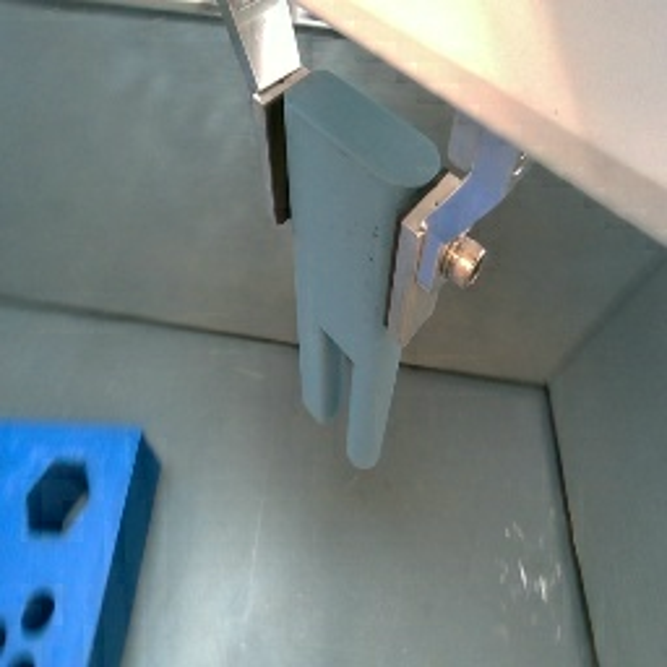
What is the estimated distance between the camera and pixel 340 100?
12.7 centimetres

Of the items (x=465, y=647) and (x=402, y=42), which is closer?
(x=402, y=42)

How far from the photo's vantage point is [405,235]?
115 mm

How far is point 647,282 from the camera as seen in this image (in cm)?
35.2

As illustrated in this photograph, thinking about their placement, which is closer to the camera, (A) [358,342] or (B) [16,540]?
(A) [358,342]

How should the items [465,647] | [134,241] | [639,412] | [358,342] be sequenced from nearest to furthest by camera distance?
1. [358,342]
2. [465,647]
3. [639,412]
4. [134,241]

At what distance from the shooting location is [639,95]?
6.0 cm

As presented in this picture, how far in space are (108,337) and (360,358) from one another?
1.070 feet

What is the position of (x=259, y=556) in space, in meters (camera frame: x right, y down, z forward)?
(-0.051, 0.130, 0.314)

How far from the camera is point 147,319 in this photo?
402mm

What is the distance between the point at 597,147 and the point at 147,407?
1.220 ft

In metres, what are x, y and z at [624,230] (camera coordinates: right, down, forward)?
(0.260, -0.067, 0.350)

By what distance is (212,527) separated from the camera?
32.2cm

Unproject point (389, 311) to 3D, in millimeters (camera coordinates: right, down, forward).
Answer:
(22, -6, 138)

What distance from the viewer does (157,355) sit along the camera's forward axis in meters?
0.391

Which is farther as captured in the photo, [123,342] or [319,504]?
[123,342]

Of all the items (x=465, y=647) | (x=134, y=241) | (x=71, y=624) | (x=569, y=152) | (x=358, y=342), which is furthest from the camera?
(x=134, y=241)

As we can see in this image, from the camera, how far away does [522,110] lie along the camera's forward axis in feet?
0.237

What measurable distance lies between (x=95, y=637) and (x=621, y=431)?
15.50 inches

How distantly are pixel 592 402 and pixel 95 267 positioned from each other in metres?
0.467

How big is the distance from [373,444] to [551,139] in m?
0.150

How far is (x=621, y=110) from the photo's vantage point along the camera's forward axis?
6.2 centimetres

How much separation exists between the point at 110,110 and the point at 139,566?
0.297 meters
